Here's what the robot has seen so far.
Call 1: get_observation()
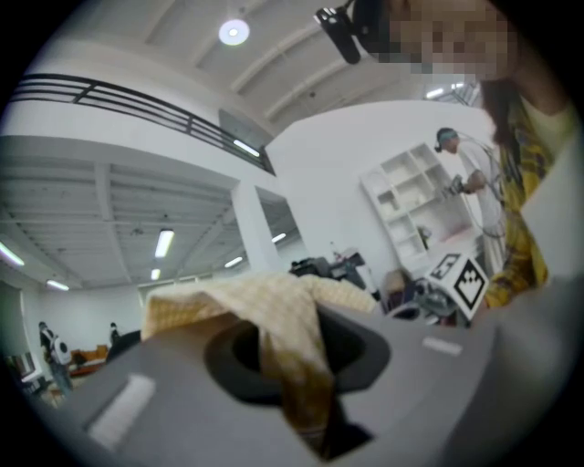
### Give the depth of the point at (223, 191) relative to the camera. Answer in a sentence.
Relative to the camera, the point at (223, 191) sits at a depth of 191 centimetres.

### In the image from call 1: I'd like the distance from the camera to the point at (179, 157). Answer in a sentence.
The point at (179, 157) is at a depth of 92 centimetres.

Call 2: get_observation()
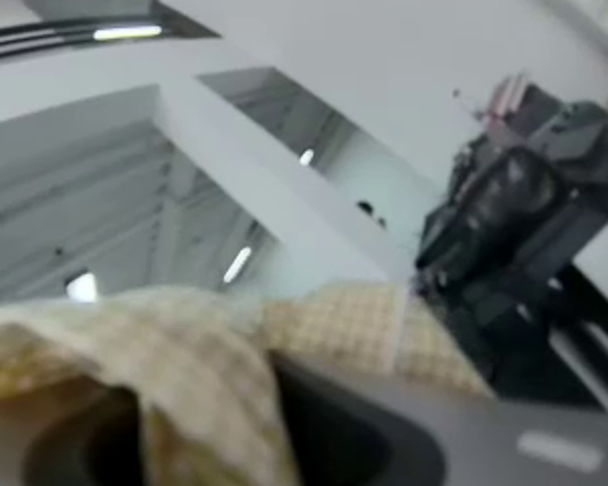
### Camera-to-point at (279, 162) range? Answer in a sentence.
The point at (279, 162) appears at a camera distance of 119 centimetres.

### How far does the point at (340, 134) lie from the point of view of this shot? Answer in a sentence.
The photo places the point at (340, 134) at a depth of 432 centimetres.

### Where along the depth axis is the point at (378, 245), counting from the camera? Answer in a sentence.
The range from the camera to the point at (378, 245) is 118 centimetres.

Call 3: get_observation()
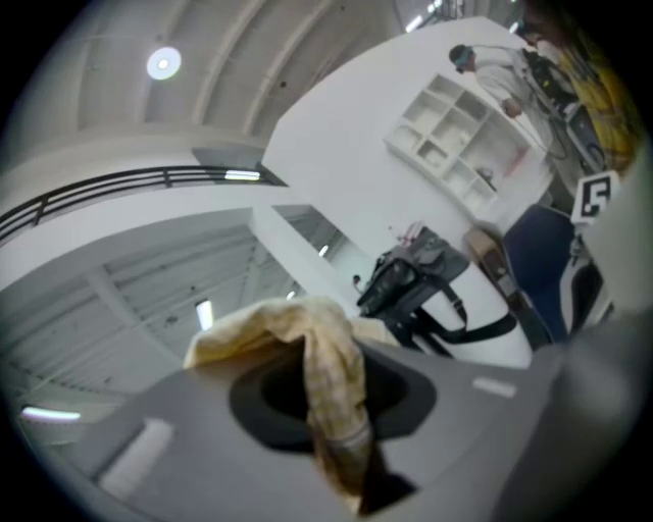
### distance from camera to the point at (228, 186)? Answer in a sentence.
The point at (228, 186) is at a depth of 135 centimetres.

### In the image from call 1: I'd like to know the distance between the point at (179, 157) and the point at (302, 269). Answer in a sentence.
The segment joining the point at (179, 157) and the point at (302, 269) has a length of 139 centimetres.

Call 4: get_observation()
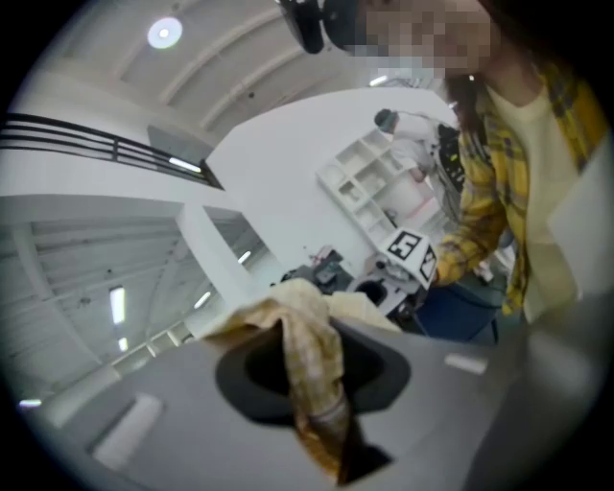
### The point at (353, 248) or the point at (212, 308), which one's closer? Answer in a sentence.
Comparing the point at (212, 308) with the point at (353, 248), the nearer to the camera is the point at (353, 248).

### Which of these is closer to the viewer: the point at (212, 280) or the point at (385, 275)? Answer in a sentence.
Of the point at (212, 280) and the point at (385, 275), the shallower in depth is the point at (385, 275).

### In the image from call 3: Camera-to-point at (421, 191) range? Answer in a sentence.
The point at (421, 191) appears at a camera distance of 138 centimetres.

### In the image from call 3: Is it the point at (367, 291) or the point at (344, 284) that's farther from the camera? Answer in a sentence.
From the camera's viewpoint, the farther of the point at (367, 291) and the point at (344, 284) is the point at (344, 284).

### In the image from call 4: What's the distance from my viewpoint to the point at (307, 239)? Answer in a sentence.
The distance between the lens and the point at (307, 239) is 191 centimetres.

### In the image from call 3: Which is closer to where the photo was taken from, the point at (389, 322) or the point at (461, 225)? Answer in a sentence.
For the point at (389, 322) versus the point at (461, 225), closer to the camera is the point at (389, 322).

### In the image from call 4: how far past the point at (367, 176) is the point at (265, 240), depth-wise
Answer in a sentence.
From the camera, the point at (265, 240) is more distant than the point at (367, 176) by 39 centimetres.

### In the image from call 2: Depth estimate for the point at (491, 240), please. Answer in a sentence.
From where the picture was taken, the point at (491, 240) is about 48 centimetres away.

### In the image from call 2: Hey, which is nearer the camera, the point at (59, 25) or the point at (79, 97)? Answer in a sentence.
Of the point at (59, 25) and the point at (79, 97), the shallower in depth is the point at (79, 97).

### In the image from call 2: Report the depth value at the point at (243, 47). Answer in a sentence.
The range from the camera to the point at (243, 47) is 187 centimetres.

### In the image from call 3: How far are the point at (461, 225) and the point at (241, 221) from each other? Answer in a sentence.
Between the point at (461, 225) and the point at (241, 221), the distance is 223 centimetres.

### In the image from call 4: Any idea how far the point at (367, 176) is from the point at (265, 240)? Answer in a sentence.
The segment joining the point at (367, 176) and the point at (265, 240) has a length of 164 centimetres.

